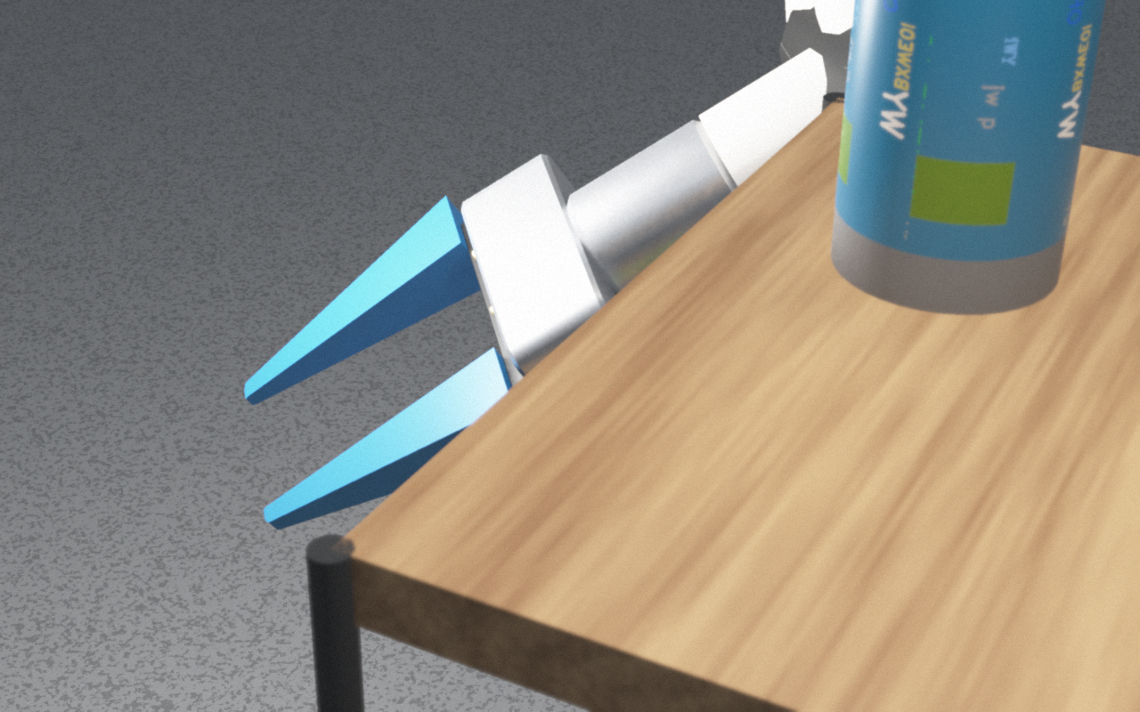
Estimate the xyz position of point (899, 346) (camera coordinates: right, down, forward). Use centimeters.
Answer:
(7.9, -0.2, 42.5)

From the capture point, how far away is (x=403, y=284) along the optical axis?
2.353ft

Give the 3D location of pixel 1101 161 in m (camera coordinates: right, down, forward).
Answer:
(0.158, -0.058, 0.525)

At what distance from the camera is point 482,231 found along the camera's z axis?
0.695 m

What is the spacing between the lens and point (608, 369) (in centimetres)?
41.4

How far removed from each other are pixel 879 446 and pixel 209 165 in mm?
1385

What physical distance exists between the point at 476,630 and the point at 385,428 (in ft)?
1.119

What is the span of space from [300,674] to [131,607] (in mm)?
129

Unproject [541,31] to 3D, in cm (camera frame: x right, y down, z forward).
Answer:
(-3.3, -37.4, 203.9)

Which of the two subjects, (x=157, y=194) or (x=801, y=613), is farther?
(x=157, y=194)

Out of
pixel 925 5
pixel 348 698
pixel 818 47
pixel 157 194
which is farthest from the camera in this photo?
pixel 157 194

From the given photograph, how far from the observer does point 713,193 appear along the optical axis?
65.5cm

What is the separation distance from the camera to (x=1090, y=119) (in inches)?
71.80

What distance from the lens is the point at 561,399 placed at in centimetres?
40.2

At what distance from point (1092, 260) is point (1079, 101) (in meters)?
0.059

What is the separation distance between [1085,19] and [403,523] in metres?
0.197

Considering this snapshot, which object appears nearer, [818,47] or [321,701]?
[321,701]

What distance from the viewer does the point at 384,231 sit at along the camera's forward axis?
1.569 m

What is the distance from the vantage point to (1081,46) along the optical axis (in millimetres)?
414

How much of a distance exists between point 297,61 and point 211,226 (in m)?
0.423

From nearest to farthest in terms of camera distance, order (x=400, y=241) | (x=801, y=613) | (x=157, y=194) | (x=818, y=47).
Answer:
(x=801, y=613) < (x=818, y=47) < (x=400, y=241) < (x=157, y=194)

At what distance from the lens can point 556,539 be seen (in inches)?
13.94

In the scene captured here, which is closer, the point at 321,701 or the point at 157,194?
the point at 321,701
